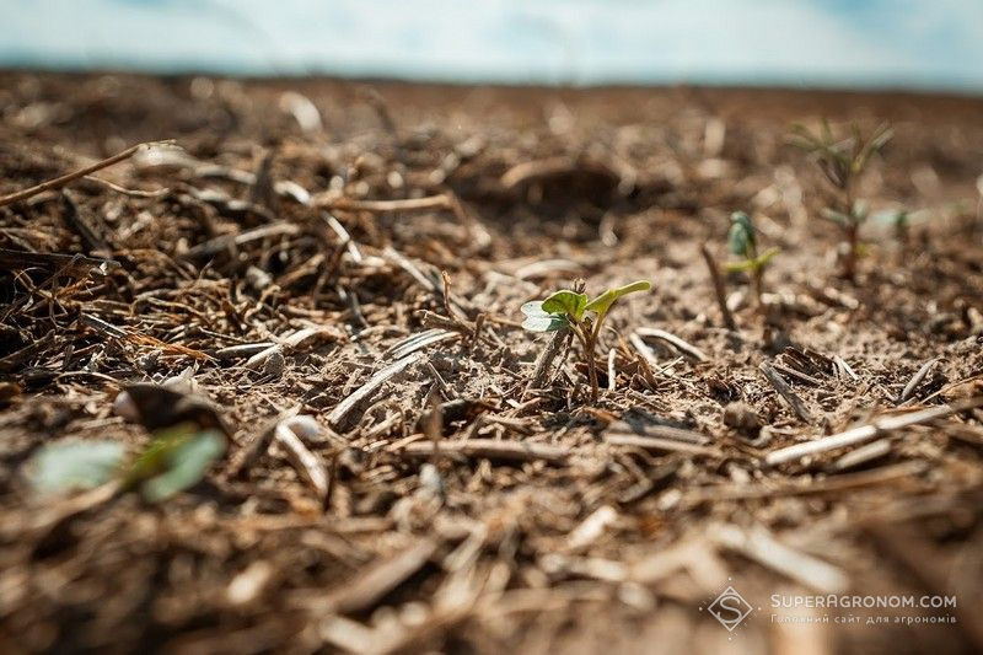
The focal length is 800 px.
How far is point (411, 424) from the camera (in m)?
0.207
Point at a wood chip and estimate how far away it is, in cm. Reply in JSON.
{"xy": [492, 450], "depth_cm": 19.4}
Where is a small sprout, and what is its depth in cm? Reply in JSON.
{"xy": [141, 472], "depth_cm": 15.4}
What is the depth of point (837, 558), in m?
0.148
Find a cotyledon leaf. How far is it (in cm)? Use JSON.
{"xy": [75, 465], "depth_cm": 15.5}
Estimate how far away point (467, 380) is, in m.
0.228
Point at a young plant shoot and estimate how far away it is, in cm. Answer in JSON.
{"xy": [843, 178], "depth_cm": 29.8}
